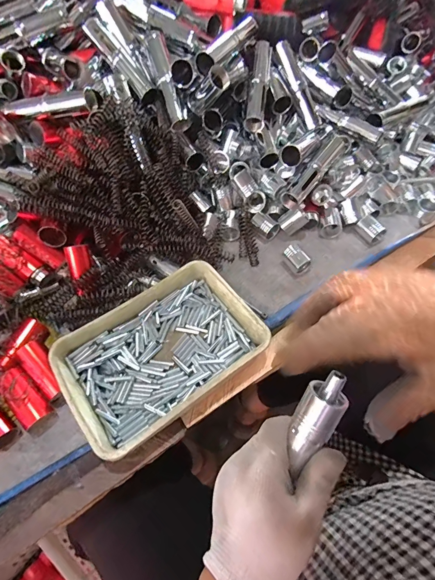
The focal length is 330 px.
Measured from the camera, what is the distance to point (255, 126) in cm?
44.7

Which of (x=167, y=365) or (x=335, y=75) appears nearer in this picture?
(x=167, y=365)

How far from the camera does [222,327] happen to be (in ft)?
1.27

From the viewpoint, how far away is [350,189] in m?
0.47

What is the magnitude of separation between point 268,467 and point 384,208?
1.376ft

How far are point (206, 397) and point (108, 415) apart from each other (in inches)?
3.95

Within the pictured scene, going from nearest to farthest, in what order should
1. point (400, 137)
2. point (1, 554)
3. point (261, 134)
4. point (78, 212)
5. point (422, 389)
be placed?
point (422, 389), point (1, 554), point (78, 212), point (261, 134), point (400, 137)

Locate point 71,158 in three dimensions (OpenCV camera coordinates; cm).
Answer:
(-17.5, -15.9, 39.5)

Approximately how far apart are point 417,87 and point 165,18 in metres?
0.45

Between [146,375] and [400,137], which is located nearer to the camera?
[146,375]

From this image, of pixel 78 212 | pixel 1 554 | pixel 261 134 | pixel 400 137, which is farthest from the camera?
pixel 400 137

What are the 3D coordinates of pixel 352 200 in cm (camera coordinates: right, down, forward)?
(19.0, -12.7, 46.2)

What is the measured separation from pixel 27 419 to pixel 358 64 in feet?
2.21

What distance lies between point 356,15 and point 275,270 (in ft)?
1.48

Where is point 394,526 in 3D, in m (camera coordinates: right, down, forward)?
(0.131, 0.175, 0.242)

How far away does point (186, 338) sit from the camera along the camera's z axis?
1.261ft

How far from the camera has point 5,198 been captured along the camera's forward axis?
43.4cm

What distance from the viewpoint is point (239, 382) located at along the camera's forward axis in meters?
0.36

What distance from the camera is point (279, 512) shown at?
219mm

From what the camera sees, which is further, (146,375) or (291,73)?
(291,73)

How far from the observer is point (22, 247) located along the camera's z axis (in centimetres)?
39.5

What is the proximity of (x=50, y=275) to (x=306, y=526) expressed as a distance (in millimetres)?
373

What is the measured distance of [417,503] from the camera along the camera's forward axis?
25.4cm
